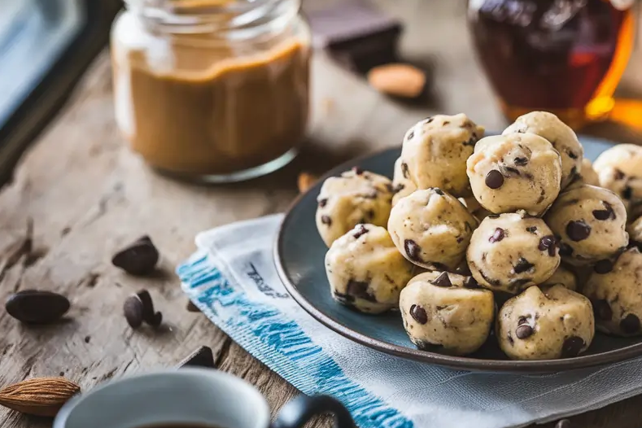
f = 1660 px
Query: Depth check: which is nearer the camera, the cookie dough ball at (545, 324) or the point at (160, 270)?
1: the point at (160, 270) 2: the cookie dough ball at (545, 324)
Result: 2
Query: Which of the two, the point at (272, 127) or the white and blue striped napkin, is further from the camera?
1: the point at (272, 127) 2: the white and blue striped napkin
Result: 1
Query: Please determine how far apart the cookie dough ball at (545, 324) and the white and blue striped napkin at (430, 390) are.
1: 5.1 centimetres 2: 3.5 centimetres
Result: 1
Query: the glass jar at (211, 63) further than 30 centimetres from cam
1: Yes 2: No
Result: 1
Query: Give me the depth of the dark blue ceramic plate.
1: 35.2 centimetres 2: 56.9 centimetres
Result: 2
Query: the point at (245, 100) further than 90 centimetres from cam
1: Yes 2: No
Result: 2
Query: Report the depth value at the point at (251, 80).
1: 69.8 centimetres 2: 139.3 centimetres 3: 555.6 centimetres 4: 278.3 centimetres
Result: 1
